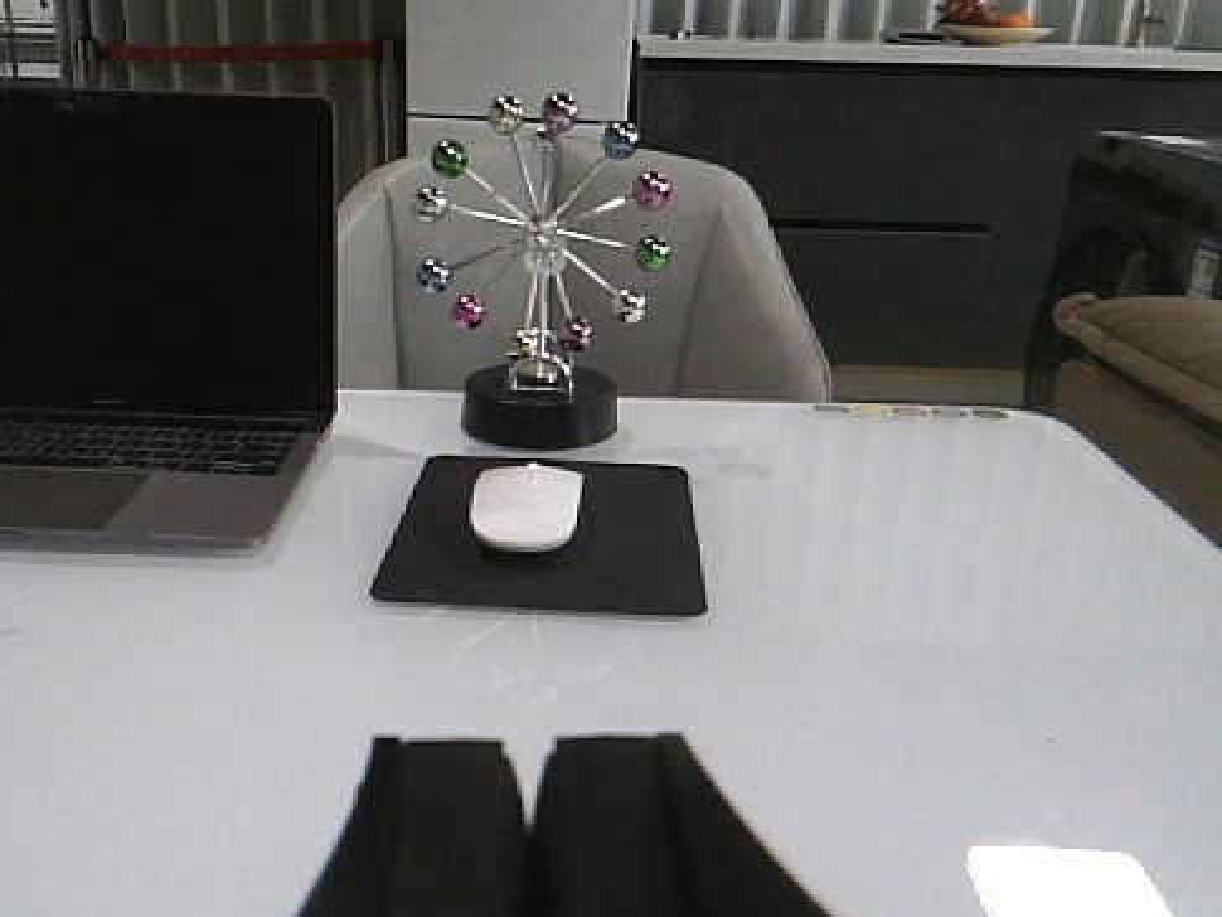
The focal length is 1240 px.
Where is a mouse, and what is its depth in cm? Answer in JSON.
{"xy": [525, 505], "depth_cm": 65.4}
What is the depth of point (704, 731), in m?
0.495
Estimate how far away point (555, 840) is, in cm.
10.2
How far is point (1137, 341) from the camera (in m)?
1.489
